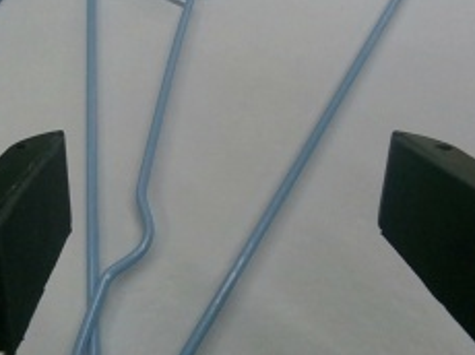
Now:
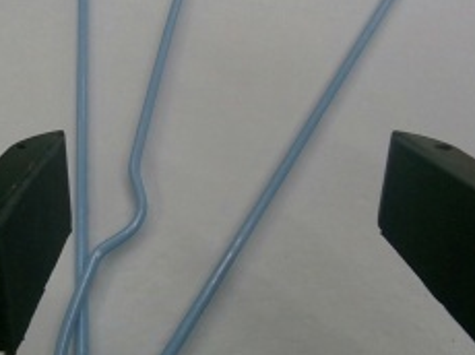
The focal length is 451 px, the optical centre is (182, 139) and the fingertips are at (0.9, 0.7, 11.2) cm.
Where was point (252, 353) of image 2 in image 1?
out of view
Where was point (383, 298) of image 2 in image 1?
[383, 314]
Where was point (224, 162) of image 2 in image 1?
[226, 185]
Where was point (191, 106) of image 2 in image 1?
[194, 133]
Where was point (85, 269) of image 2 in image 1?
[96, 291]
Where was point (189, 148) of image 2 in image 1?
[194, 174]
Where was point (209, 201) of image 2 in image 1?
[213, 223]
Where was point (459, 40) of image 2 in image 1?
[452, 62]
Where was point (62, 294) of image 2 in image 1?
[75, 315]
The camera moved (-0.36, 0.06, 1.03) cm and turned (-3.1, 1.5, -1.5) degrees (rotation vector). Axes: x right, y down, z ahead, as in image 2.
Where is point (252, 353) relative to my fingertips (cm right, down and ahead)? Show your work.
Match in image 1: out of view, so can't triangulate
Estimated depth ≈ 14.7 cm
Right of the camera = (x − centre x) × depth ÷ focal length = (252 − 182) × 14.7 ÷ 451 = 2.3 cm
Down from the camera = (y − centre y) × depth ÷ focal length = (353 − 139) × 14.7 ÷ 451 = 7.0 cm
From the fingertips = (right, down, depth) − fingertips = (2.3, 7.0, 14.7) − (0.9, 0.7, 11.2) = (1.4, 6.3, 3.5) cm
Is that point where the fingertips would close? no
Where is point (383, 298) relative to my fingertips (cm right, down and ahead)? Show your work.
Match in image 1: (383, 314)
Lens distortion: small
Corrected for the turn = (383, 314) rotated by (3.1, -1.5, 1.5) degrees = (361, 290)
Disparity in x = 361 − 383 = -22 px
Pixels from centre = 361 − 182 = 179 px
Depth = (focal length × move right − pixels from centre × move ahead) ÷ disparity = (451 × (-0.36) − 179 × 1.03) ÷ (-22) = (-162.36 − 184.37) ÷ (-22) = -346.73 ÷ (-22) = 15.8 cm
Right of the camera = (x − centre x) × depth ÷ focal length = (383 − 182) × 15.8 ÷ 451 = 7.0 cm
Down from the camera = (y − centre y) × depth ÷ focal length = (298 − 139) × 15.8 ÷ 451 = 5.6 cm
From the fingertips = (right, down, depth) − fingertips = (7.0, 5.6, 15.8) − (0.9, 0.7, 11.2) = (6.1, 4.9, 4.6) cm
Is that point where the fingertips would close? no
